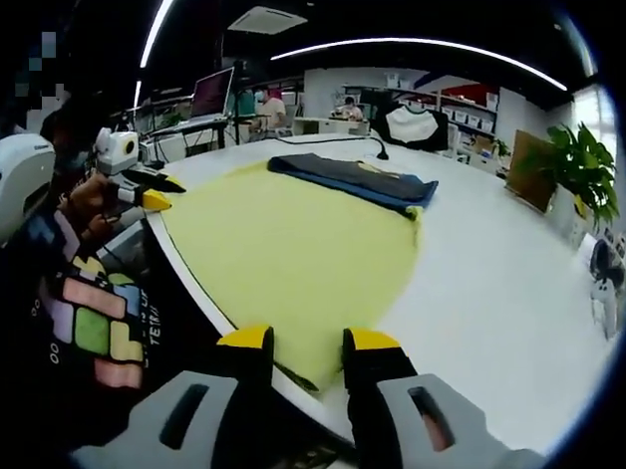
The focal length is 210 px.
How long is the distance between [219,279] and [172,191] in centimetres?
26.1

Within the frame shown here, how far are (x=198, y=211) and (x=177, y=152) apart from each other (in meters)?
1.694

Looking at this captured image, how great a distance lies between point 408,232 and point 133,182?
0.414 meters

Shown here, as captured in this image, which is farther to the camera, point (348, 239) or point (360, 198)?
point (360, 198)

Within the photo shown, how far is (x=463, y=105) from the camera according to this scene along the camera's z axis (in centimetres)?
311.6

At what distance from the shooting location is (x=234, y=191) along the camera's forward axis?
0.321 metres

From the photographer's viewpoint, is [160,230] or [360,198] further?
[360,198]

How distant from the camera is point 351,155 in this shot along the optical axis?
23.41 inches

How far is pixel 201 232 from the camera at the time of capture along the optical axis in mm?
215

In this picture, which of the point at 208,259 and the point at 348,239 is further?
the point at 348,239

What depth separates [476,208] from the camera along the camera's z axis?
32.1 cm

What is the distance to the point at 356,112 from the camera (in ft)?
12.973

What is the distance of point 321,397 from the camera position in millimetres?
87

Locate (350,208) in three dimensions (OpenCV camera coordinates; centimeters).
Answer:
(5.0, -3.5, 27.8)

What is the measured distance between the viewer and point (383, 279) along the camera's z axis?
167 millimetres

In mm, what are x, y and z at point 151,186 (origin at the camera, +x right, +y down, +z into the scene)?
(-288, -85, 286)

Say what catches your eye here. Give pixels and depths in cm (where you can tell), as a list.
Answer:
- large yellow cloth [291, 244]: 20.4 cm
- folded dark blue garment [353, 181]: 35.0 cm
- potted plant [570, 173]

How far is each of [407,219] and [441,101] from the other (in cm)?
524.5
